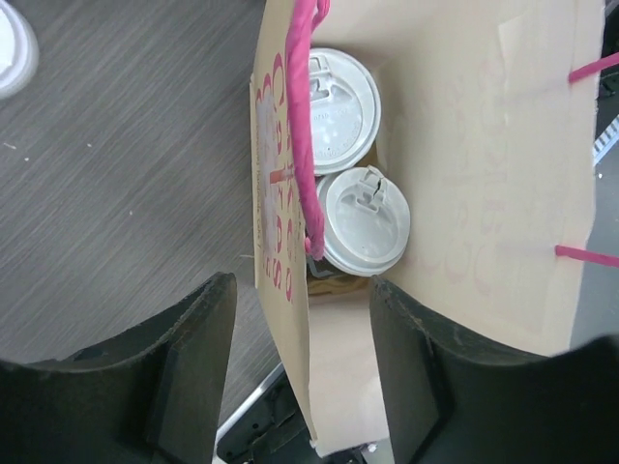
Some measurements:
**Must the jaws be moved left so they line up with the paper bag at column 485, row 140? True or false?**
false

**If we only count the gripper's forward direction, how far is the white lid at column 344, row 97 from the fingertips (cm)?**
roughly 16.9cm

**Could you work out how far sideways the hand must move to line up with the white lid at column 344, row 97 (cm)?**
3.0cm to the right

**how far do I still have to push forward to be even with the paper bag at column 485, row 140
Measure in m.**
roughly 0.097m

